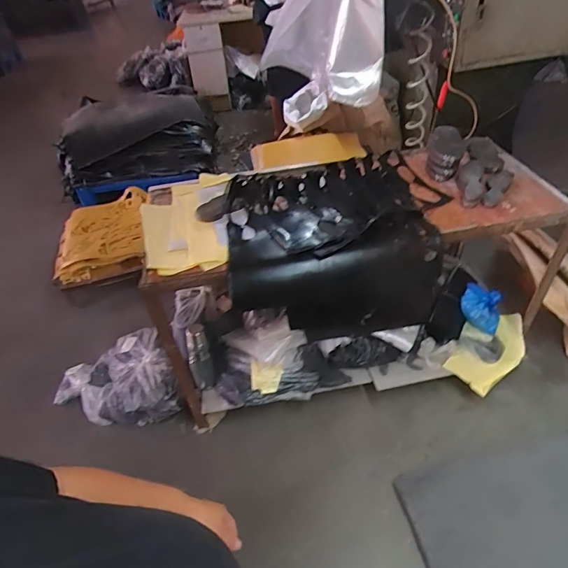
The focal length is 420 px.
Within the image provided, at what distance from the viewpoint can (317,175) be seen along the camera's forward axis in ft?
4.441

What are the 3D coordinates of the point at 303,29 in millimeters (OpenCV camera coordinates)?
(50, -666, 1091)

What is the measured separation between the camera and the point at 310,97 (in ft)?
8.579

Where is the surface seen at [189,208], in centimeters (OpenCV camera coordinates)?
(-31.0, -25.0, 137.2)

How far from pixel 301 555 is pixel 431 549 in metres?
0.406

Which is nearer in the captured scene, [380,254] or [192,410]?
[380,254]

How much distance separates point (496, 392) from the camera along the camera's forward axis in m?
1.475

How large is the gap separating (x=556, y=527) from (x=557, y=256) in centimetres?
76.1

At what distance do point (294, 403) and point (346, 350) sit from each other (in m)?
0.266

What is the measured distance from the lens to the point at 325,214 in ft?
3.999

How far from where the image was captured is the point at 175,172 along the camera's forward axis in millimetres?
2776

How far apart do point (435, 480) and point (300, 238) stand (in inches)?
32.69

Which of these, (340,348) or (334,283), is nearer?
(334,283)

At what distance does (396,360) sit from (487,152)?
0.775 m

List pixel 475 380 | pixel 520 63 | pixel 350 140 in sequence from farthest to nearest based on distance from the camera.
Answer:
1. pixel 350 140
2. pixel 520 63
3. pixel 475 380

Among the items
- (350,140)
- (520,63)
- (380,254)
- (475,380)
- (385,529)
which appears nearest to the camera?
(380,254)

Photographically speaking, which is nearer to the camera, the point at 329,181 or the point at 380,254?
the point at 380,254

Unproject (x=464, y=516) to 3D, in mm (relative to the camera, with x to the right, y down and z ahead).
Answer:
(511, 657, 1178)

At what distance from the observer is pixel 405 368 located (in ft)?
4.836

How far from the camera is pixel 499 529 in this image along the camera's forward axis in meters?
1.144

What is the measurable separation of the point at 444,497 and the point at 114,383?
1.200 meters

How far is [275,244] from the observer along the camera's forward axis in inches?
45.07

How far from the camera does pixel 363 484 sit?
4.488ft
